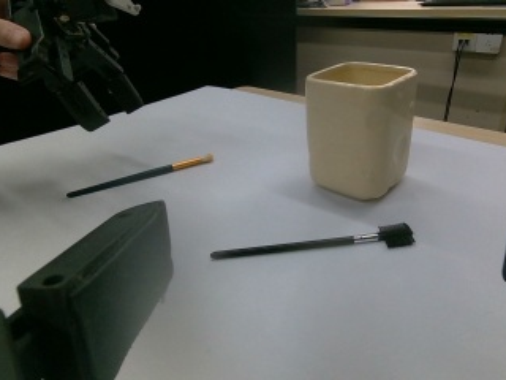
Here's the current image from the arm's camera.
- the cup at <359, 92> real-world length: 0.137 meters.
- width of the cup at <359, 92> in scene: 0.096 meters.
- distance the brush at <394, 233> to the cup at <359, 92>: 0.116 meters.
